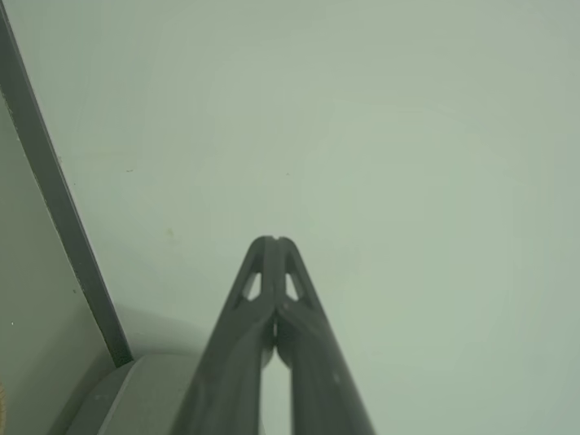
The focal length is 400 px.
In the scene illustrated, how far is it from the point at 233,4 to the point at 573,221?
0.60 meters

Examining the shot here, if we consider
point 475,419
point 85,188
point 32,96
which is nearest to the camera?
point 32,96

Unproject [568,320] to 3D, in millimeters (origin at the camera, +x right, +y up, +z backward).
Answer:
(503, -186, -704)

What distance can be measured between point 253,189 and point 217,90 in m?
0.16

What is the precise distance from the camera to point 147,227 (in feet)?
2.24

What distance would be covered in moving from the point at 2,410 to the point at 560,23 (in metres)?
0.80

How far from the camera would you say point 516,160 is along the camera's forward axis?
0.59 meters

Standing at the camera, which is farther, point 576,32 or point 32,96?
point 32,96

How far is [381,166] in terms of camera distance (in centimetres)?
61.4

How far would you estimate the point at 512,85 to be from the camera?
21.63 inches

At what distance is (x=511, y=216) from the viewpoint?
63.1 centimetres

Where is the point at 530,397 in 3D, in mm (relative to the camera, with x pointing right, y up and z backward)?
(499, -373, -796)

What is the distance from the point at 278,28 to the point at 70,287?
592 millimetres

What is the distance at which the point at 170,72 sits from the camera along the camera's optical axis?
56.6 centimetres

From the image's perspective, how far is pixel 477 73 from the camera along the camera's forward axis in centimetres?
54.8

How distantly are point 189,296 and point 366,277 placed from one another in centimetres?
33.9

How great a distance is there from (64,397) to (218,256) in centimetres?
39.6

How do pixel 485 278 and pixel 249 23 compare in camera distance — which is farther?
pixel 485 278

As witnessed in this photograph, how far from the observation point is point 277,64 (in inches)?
21.93

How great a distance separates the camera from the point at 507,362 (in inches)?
30.03

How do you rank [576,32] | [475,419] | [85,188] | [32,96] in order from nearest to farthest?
[576,32]
[32,96]
[85,188]
[475,419]

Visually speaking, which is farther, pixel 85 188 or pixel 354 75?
pixel 85 188

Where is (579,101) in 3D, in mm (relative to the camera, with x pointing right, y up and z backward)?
(397, 159, -548)
